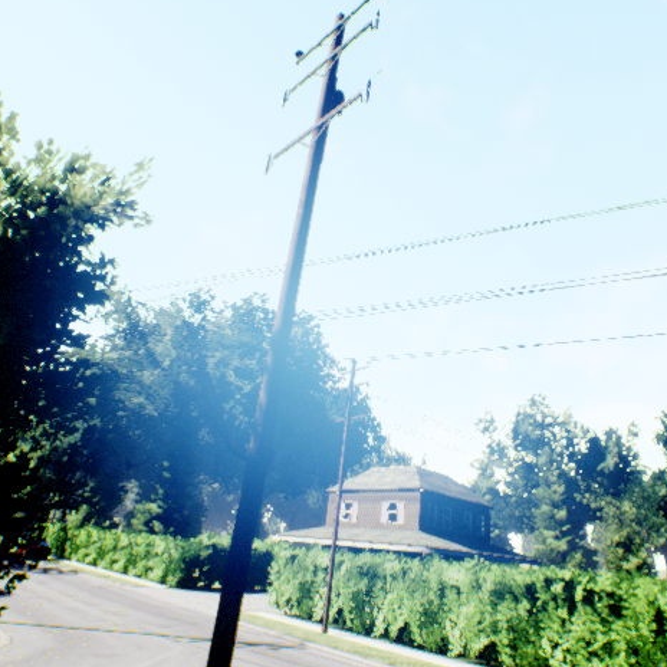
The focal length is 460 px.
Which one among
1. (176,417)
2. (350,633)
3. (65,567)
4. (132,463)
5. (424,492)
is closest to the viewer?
(350,633)

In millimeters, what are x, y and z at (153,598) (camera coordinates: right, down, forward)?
(-9404, 14015, 25358)

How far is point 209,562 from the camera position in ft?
111

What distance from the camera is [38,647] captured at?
1352 centimetres

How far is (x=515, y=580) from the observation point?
629 inches

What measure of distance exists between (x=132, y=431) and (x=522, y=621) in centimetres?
7347

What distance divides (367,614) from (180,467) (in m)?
49.8

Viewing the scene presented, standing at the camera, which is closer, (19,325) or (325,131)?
(19,325)

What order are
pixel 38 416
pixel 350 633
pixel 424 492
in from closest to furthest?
pixel 38 416 < pixel 350 633 < pixel 424 492

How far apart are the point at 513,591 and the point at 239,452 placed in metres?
56.7

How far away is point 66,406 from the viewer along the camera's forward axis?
206 inches

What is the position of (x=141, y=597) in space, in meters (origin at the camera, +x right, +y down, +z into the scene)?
(-10.06, 14.01, 25.53)

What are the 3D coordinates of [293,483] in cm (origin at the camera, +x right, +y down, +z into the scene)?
(-533, 2136, 6637)

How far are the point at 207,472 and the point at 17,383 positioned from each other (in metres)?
77.4

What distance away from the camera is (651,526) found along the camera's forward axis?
182ft

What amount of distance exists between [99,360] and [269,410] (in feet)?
247

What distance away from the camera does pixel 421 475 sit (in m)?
37.6

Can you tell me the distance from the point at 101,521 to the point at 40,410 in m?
77.1

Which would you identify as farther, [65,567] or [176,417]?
[176,417]

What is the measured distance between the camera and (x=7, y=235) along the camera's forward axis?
4.42 m

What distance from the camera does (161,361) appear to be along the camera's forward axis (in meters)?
69.5

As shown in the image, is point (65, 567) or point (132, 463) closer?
point (65, 567)

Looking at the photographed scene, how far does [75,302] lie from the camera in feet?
17.8
